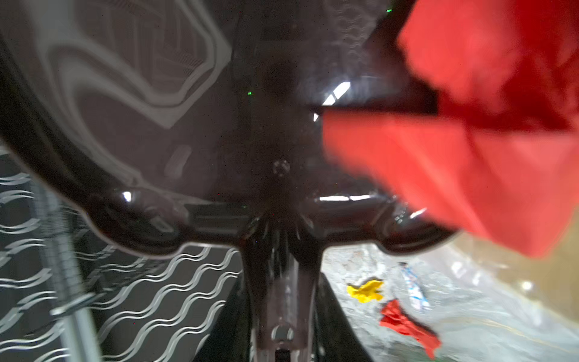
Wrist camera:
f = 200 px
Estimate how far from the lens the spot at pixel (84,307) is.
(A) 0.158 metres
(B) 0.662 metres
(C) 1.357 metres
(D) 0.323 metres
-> (D) 0.323 metres
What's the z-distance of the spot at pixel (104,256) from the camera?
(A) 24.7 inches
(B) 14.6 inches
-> (B) 14.6 inches
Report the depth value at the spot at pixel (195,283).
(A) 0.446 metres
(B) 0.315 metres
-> (A) 0.446 metres
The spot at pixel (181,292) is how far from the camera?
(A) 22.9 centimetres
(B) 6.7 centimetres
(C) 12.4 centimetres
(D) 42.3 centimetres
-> (D) 42.3 centimetres
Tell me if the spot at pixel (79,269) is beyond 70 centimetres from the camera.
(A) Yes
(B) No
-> (B) No
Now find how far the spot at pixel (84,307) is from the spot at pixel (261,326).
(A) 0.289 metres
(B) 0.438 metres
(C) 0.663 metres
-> (B) 0.438 metres
